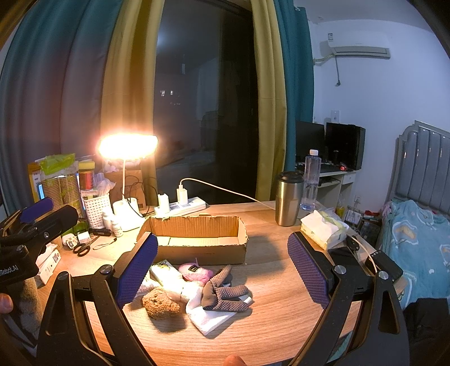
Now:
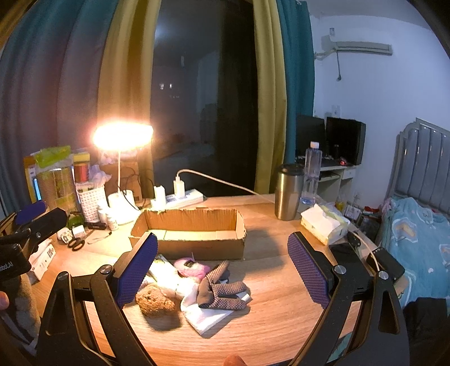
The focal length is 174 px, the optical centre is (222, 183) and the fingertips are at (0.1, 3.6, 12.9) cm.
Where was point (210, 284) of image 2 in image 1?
[214, 287]
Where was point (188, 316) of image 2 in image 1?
[193, 318]
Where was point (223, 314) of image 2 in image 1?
[226, 316]
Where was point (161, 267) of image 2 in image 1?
[167, 272]
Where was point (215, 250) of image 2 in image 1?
[218, 255]
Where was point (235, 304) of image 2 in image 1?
[237, 306]
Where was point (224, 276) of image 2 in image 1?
[227, 280]
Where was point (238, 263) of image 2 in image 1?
[240, 268]
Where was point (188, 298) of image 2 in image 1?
[193, 300]
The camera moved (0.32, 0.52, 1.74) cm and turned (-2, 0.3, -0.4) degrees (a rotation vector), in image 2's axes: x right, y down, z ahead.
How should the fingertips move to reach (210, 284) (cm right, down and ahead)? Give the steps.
Match in image 1: (214, 287)
Lens distortion: too large to triangulate
Depth ≈ 27.0 cm
Right of the camera ≈ -2.0 cm
Down from the camera ≈ 17.7 cm
Offset = (right, down, depth) - fingertips = (-2.0, 17.7, 27.0) - (0.1, 3.6, 12.9) = (-2.1, 14.1, 14.1) cm
Between the fingers? no
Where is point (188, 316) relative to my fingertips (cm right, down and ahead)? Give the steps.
Match in image 1: (193, 318)
Lens distortion: too large to triangulate
Depth ≈ 21.7 cm
Right of the camera ≈ -5.5 cm
Down from the camera ≈ 21.5 cm
Offset = (right, down, depth) - fingertips = (-5.5, 21.5, 21.7) - (0.1, 3.6, 12.9) = (-5.6, 17.9, 8.8) cm
Between the fingers? no
